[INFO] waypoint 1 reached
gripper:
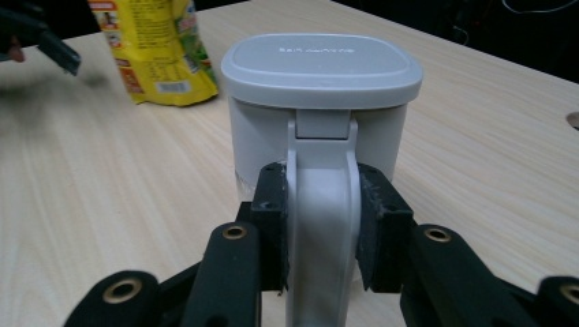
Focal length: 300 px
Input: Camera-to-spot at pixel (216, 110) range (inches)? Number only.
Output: 11.8
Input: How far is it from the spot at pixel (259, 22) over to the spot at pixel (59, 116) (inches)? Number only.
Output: 12.8
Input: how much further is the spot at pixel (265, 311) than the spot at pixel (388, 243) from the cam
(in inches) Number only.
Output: 3.6
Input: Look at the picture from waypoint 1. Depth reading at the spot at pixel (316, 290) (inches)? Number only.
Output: 3.7
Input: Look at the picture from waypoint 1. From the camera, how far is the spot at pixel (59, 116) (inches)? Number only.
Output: 11.6
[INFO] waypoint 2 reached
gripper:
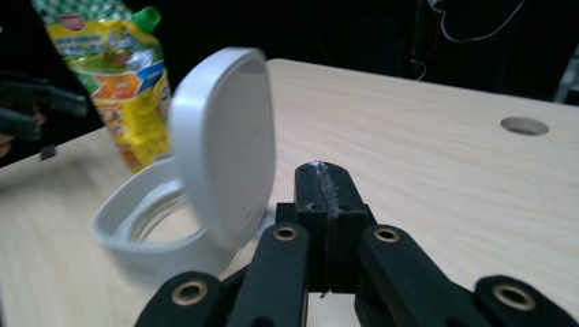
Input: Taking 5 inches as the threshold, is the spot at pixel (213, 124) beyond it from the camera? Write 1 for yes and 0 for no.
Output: 0
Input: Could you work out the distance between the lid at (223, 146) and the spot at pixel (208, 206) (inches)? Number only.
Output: 0.9
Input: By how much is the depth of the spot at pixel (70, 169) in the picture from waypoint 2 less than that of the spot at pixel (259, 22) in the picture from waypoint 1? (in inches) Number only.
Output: 2.8
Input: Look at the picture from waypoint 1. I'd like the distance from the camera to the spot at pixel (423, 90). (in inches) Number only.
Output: 13.1
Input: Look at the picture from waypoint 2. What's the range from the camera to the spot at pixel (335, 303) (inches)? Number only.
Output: 8.4
